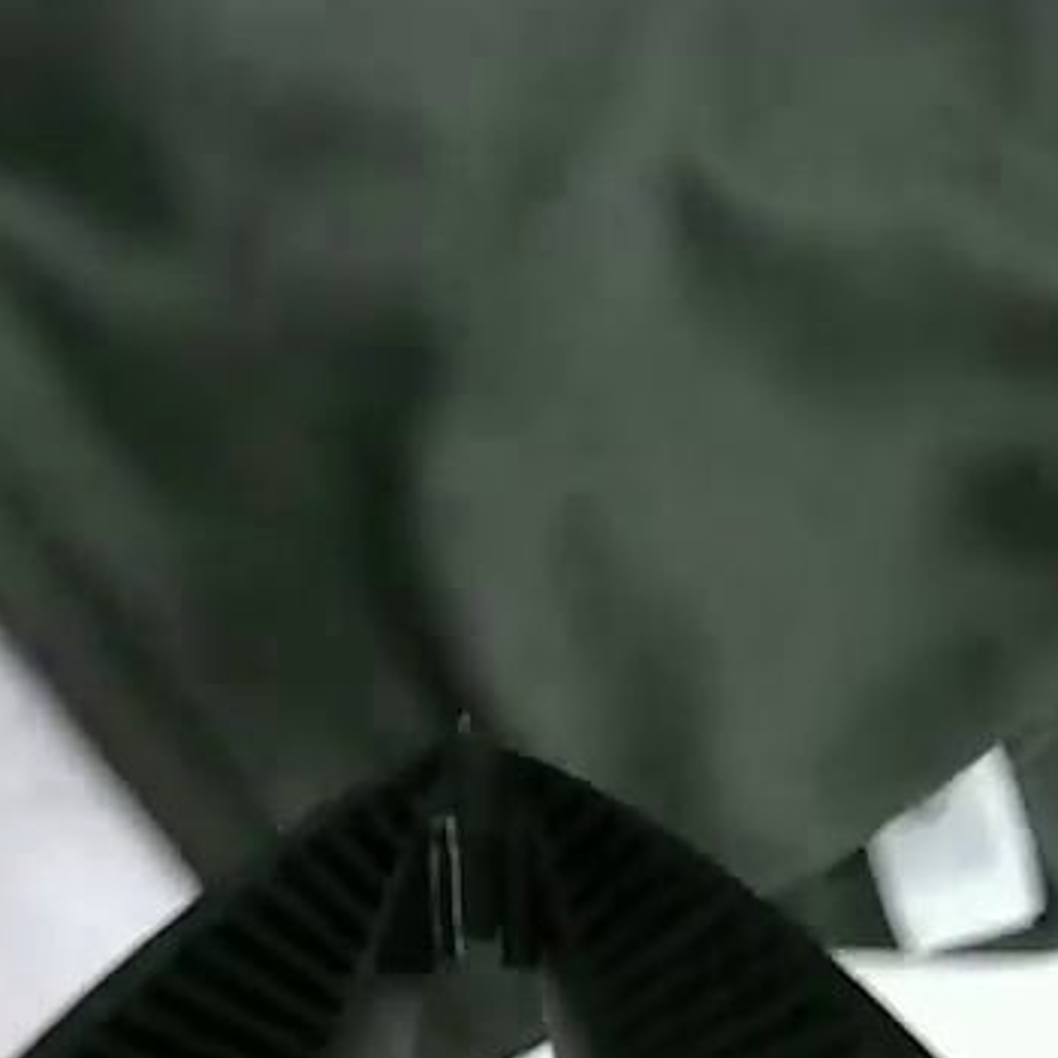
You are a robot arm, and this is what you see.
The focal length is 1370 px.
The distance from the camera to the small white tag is 16.2 centimeters.
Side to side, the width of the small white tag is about 1.8 centimeters.
